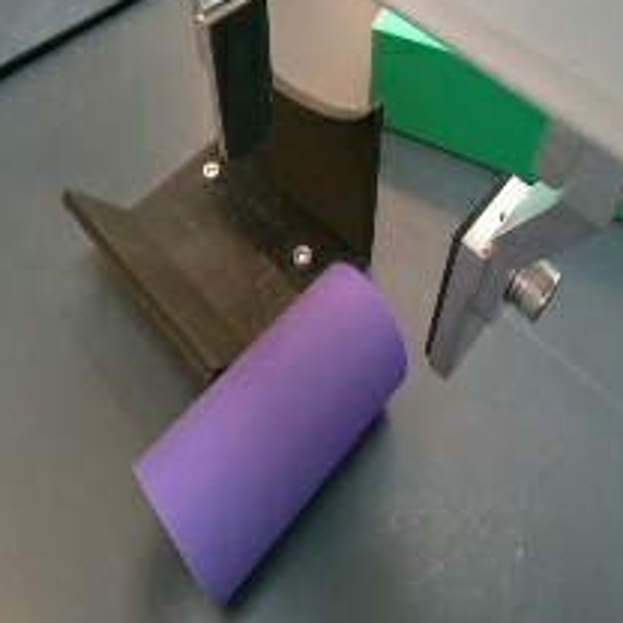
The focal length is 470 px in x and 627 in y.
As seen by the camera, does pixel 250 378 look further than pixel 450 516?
No

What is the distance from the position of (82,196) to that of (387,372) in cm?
16.9

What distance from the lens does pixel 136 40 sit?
36.8 centimetres

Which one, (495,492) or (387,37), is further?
(387,37)

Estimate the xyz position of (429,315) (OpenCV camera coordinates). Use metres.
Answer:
(0.060, 0.002, 0.238)

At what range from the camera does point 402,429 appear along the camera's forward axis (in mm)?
210

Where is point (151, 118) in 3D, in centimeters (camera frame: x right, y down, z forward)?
(-11.0, -10.0, 32.1)

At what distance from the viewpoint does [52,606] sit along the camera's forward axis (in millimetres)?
181

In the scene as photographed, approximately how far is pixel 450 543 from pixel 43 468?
0.583 feet

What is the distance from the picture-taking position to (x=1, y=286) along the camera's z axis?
0.842 feet

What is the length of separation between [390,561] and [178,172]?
0.205 meters

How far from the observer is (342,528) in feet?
0.626

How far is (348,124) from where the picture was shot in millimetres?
209

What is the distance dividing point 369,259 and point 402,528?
0.357 ft

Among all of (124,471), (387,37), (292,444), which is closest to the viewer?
(292,444)

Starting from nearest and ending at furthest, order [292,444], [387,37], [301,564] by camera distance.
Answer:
[292,444], [301,564], [387,37]

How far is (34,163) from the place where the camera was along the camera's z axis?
303 mm

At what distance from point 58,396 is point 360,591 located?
156mm

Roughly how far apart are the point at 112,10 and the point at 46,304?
0.753ft

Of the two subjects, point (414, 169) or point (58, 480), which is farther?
point (414, 169)

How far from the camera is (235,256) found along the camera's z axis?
251 mm

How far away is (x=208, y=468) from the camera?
0.502 ft

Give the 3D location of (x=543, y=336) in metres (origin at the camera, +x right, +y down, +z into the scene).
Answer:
(0.115, 0.010, 0.230)
